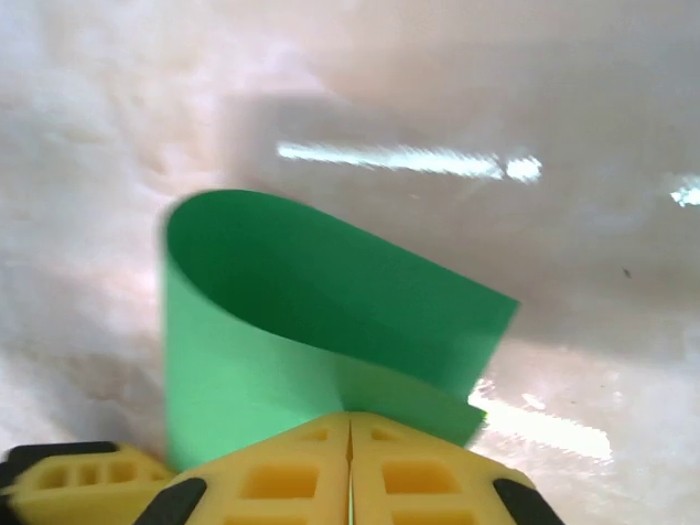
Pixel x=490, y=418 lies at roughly 11.3 cm from the camera.
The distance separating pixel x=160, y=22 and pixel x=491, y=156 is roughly 9.7 cm.
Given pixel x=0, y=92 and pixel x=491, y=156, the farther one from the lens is pixel x=0, y=92.
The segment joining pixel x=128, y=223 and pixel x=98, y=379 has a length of 8.4 cm.
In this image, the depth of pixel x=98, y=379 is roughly 19.0 cm.
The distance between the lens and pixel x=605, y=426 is 10.1 cm.
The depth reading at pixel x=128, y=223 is 15.1 cm.
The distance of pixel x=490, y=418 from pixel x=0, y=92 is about 20.1 cm.
